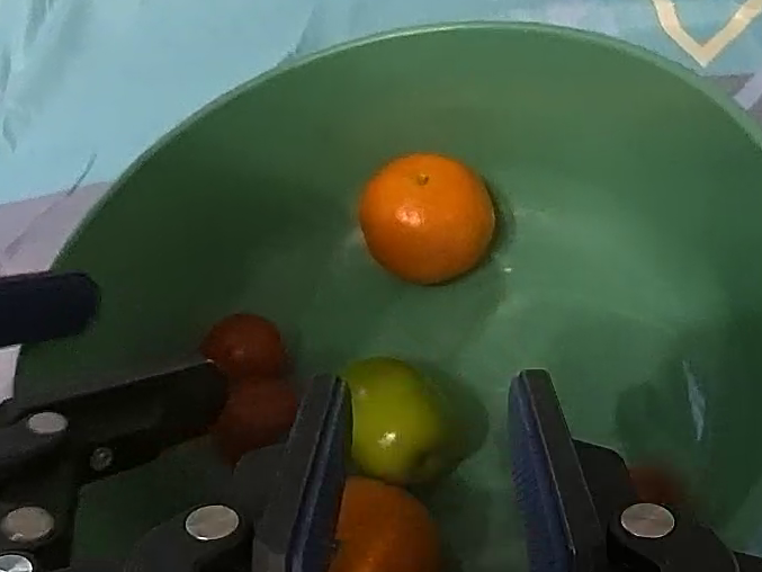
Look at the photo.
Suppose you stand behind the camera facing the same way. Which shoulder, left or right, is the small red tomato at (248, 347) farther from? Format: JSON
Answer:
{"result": "right"}
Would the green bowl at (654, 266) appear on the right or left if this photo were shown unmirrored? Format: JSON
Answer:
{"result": "right"}
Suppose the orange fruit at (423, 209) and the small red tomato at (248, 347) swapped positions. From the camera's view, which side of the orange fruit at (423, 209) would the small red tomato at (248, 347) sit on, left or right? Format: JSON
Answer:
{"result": "right"}
